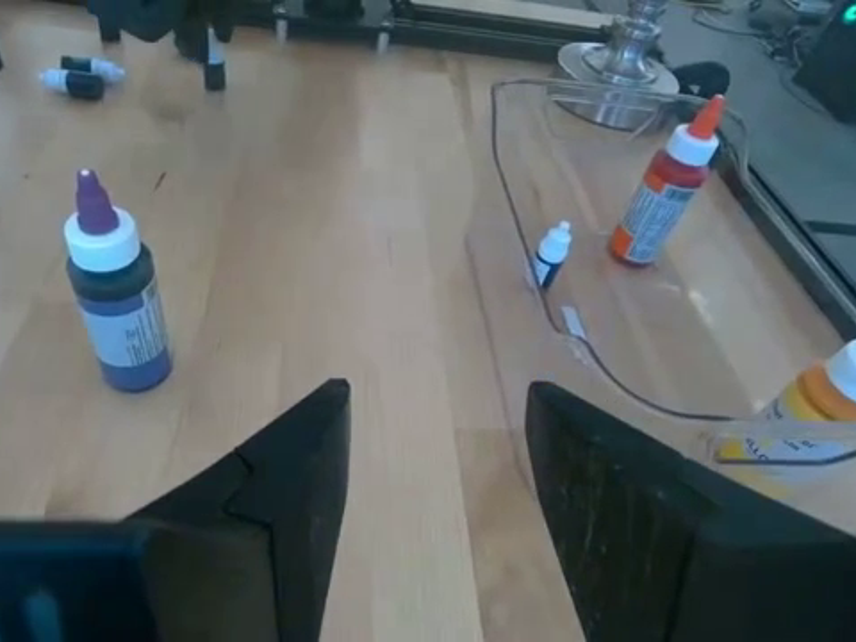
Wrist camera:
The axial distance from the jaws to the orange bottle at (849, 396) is 117 millimetres.
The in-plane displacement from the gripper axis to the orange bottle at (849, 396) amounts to 183 millimetres to the right and 58 millimetres down.
